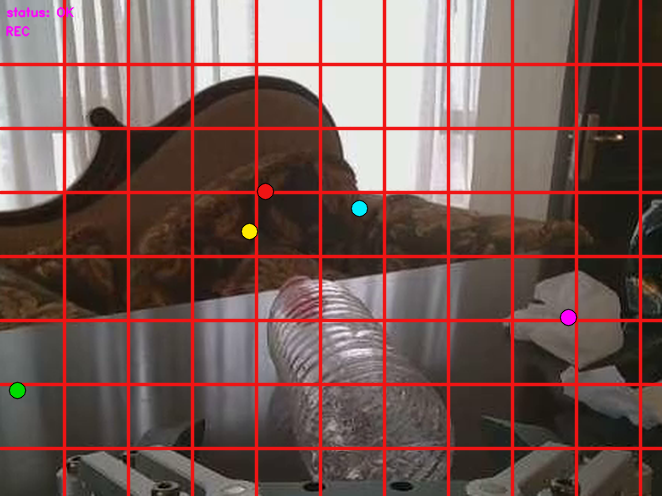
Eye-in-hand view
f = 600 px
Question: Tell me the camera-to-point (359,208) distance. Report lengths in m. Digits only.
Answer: 1.77

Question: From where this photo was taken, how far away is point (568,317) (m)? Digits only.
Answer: 0.43

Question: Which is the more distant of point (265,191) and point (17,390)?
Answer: point (265,191)

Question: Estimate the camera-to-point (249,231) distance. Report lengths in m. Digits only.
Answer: 1.59

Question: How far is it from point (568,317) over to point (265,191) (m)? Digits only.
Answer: 1.25

